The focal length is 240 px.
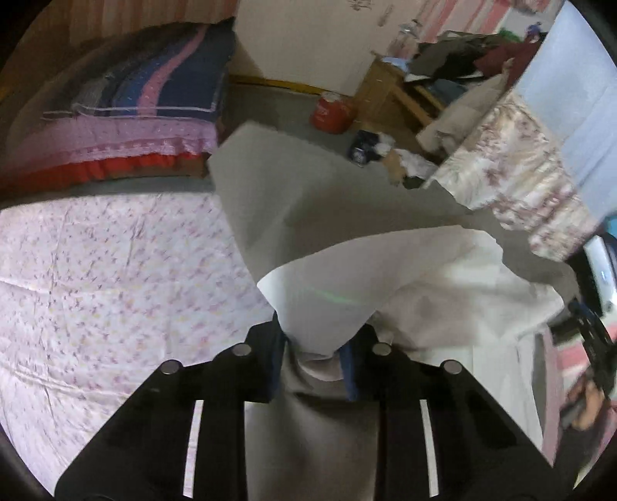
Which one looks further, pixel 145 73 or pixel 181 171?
pixel 181 171

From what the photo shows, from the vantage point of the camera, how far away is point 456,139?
2.417 ft

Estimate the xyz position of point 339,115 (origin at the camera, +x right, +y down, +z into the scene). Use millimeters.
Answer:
(227, -975, 1564)

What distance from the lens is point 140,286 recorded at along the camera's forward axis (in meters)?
0.15

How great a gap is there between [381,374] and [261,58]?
2321 mm

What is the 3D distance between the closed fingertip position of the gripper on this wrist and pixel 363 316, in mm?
45

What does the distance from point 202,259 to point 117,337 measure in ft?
0.32

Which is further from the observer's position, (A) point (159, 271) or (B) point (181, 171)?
(B) point (181, 171)

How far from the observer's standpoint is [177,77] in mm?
654

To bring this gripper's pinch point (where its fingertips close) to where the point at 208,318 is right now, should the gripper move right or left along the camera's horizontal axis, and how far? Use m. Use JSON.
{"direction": "left", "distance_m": 0.073}

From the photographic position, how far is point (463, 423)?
4.1cm

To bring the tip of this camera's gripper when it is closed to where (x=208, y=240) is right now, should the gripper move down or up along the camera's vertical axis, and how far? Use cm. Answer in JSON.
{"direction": "up", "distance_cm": 4.0}

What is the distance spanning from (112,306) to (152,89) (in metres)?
0.89

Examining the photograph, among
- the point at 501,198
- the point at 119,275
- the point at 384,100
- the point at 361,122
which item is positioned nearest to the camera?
the point at 119,275

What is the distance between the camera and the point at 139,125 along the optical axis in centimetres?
65.0

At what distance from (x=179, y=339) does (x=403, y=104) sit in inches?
65.60

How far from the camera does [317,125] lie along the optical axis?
1661mm

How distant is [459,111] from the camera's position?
0.70 meters

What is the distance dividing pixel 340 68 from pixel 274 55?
0.64 m

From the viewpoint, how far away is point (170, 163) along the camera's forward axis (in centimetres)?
87.9

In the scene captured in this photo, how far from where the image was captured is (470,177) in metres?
0.36

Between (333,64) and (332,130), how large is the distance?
0.82 metres

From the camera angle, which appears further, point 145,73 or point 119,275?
point 145,73

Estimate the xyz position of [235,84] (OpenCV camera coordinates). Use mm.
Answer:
(-652, -1458, 1704)

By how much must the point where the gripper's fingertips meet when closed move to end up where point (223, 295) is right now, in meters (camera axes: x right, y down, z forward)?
(-0.064, 0.002, 0.040)

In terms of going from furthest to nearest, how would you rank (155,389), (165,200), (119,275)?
(165,200) > (119,275) > (155,389)

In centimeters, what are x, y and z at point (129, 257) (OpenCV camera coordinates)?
(-14.8, 0.8, 15.7)
